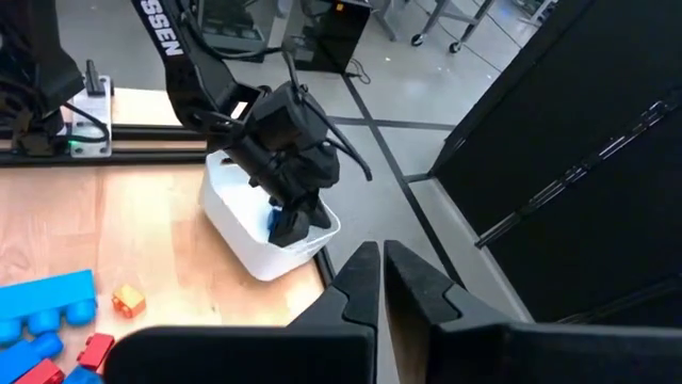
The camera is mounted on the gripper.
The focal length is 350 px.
[INFO] camera range to pixel column 180, row 49 (m): 0.35
[INFO] depth at pixel column 342, row 195 (m): 1.96
[INFO] pixel column 613, row 137 depth (from camera) (m): 1.53
[INFO] pixel column 472, row 223 z distance from camera (m): 2.22
[INFO] far object pixel column 84, row 266 vs pixel column 424, row 228: pixel column 424, row 228
[INFO] distance pixel column 180, row 49 to pixel column 626, row 274 (m): 1.93
[INFO] camera depth of pixel column 626, row 274 (m): 1.52
